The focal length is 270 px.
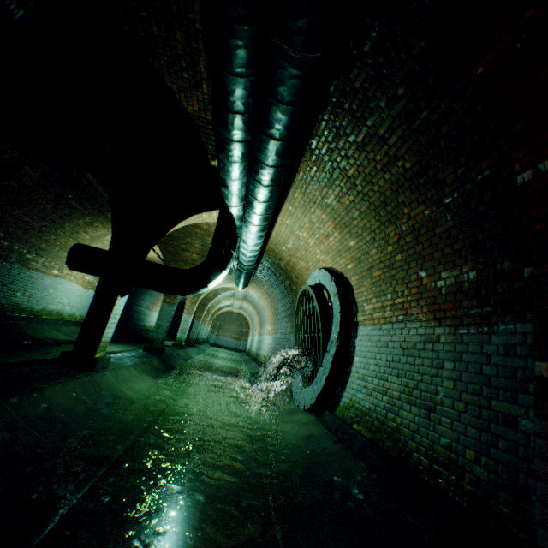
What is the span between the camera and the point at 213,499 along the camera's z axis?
285 centimetres

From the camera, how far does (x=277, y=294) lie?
1312 centimetres

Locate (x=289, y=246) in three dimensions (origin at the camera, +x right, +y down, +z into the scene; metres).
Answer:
(0.48, -0.84, 8.27)

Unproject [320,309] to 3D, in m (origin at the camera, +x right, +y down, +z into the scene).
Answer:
(1.01, 0.77, 5.93)

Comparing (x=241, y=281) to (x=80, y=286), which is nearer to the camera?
(x=241, y=281)

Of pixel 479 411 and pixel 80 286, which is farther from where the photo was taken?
pixel 80 286

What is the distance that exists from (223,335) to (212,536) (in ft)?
109

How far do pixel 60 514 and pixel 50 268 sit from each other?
11177mm

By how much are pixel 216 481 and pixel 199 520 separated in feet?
2.44

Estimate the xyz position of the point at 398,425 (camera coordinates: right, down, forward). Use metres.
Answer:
(1.54, 1.88, 3.39)

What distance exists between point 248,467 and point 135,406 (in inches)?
88.8

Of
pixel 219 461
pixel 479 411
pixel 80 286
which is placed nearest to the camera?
pixel 479 411

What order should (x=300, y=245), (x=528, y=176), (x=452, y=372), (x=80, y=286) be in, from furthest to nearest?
1. (x=80, y=286)
2. (x=300, y=245)
3. (x=452, y=372)
4. (x=528, y=176)

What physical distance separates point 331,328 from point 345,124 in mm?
3706

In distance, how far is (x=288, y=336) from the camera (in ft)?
35.7

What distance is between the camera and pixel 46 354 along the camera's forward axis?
7746 millimetres

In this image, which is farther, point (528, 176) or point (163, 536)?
point (163, 536)

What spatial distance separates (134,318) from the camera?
21.0 m

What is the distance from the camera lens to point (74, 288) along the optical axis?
40.5 ft

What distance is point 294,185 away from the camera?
18.3 feet

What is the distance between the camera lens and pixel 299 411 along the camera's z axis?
20.4ft

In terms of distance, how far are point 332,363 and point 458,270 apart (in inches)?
117

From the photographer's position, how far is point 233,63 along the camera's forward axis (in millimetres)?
2768
